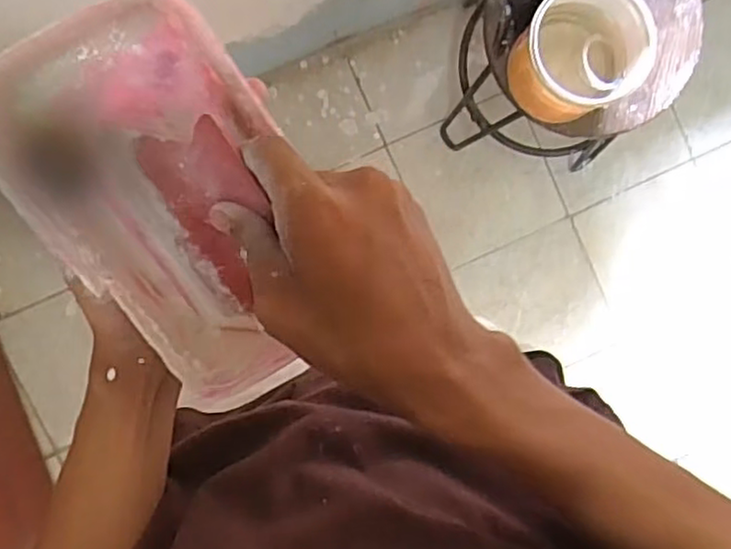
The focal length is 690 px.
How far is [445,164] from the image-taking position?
1.48 meters

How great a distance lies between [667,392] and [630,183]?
0.49 metres

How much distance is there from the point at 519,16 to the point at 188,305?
79.8cm

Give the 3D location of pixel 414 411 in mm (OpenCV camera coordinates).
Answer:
(20, 56, 282)

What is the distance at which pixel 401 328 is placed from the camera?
27.7 cm

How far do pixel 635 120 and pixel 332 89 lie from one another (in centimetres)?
66.5

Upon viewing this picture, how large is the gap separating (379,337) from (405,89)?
1268 mm

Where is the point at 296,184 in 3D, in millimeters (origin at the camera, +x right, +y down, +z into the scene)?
(-27, -35, 272)

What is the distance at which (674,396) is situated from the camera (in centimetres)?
157.6

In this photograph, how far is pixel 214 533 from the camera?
34.6 centimetres

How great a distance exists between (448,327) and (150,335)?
0.485ft

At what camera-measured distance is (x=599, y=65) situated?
1008 mm

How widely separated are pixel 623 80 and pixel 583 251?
1.948ft

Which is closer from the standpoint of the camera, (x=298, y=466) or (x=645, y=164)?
(x=298, y=466)

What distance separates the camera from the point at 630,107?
41.04 inches

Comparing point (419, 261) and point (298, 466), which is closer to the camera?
point (419, 261)

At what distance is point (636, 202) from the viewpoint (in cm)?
151.9

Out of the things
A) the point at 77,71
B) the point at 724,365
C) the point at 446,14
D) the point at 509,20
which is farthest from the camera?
the point at 724,365

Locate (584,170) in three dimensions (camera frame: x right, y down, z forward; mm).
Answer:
(471, -223, 1470)

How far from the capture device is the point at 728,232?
5.213 feet

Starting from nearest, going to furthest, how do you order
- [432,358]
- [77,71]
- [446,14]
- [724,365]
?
1. [432,358]
2. [77,71]
3. [446,14]
4. [724,365]

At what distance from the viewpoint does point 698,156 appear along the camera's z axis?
1.52 metres

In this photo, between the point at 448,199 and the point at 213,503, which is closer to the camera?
the point at 213,503
